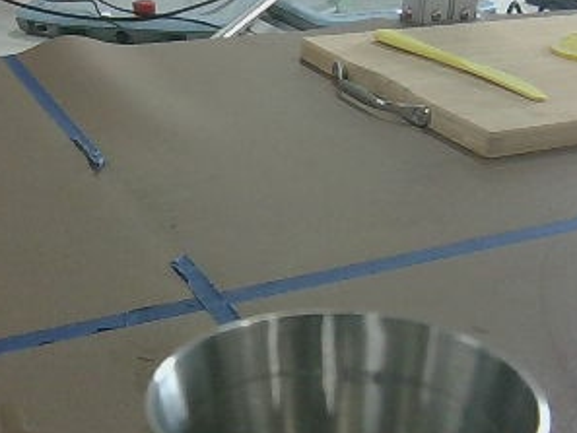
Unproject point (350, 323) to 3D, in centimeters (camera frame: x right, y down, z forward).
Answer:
(1.5, 2.5, 21.4)

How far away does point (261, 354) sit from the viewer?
210 mm

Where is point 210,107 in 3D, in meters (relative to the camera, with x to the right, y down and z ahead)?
(-0.052, -0.072, 0.596)

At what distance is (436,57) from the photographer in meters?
0.66

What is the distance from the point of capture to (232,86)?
2.111 ft

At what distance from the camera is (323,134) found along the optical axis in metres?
0.56

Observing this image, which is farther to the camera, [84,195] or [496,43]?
[496,43]

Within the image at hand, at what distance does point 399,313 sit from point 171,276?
98 mm

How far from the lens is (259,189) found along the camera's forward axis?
477 mm

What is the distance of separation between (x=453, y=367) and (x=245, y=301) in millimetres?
173

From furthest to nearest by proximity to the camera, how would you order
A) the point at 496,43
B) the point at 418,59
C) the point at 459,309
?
the point at 496,43, the point at 418,59, the point at 459,309

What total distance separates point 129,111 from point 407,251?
23.9 cm

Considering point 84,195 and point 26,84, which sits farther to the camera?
point 26,84

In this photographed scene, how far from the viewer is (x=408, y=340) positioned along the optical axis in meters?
0.21

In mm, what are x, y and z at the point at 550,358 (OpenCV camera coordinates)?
(99, 54, 347)

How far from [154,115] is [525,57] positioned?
0.959 ft

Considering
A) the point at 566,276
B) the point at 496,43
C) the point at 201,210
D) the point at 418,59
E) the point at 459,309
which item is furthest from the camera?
the point at 496,43

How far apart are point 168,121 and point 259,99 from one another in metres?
0.08

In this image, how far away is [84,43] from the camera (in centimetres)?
71.9

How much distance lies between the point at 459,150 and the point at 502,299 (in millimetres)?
177

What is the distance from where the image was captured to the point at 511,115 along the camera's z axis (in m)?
0.56

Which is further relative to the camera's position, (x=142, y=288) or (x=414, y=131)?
(x=414, y=131)

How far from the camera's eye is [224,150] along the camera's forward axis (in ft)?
1.73
